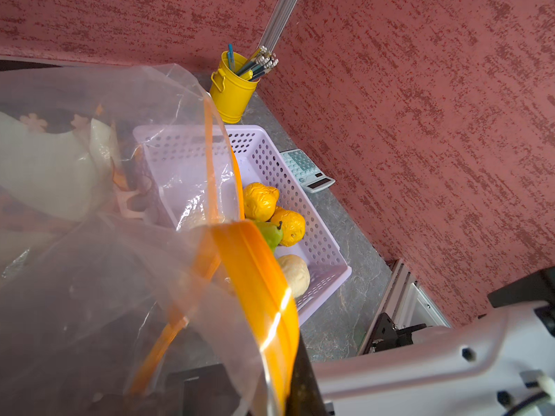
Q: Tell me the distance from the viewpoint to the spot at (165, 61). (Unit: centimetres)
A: 57.1 centimetres
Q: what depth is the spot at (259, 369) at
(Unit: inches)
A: 2.6 inches
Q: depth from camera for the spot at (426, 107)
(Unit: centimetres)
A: 53.5 centimetres
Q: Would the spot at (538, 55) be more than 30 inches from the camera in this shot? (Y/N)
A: N
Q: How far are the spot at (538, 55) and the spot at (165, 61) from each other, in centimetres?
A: 76.7 centimetres
